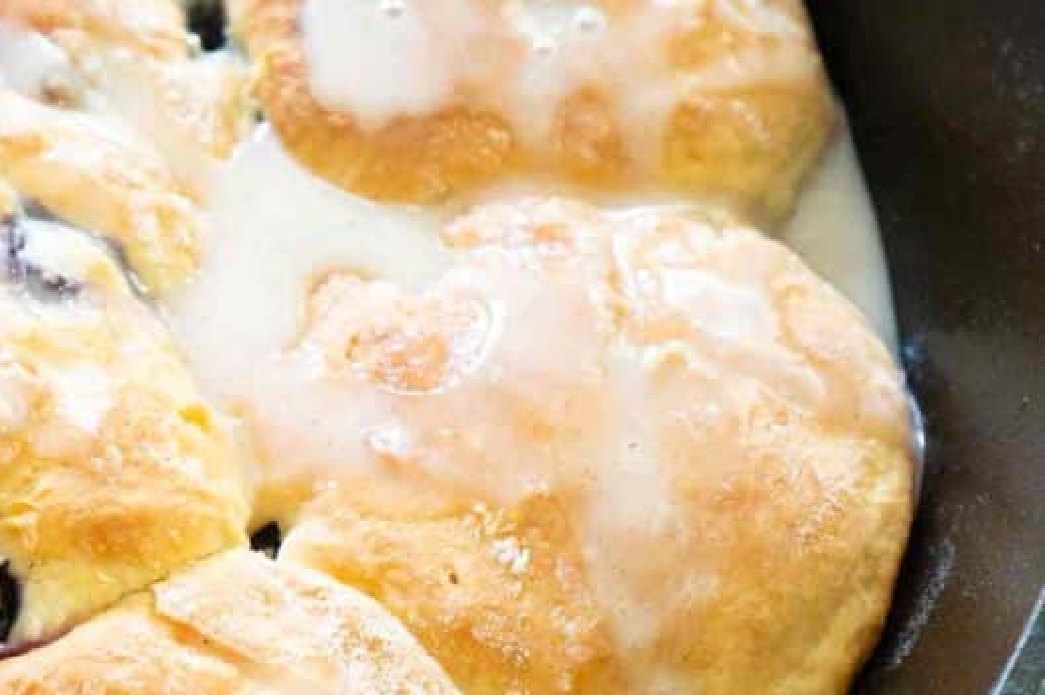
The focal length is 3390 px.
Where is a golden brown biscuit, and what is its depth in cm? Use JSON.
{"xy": [607, 484], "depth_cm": 35.6}
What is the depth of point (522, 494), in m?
0.354
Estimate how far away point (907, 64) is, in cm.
40.5
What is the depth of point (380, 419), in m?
0.359
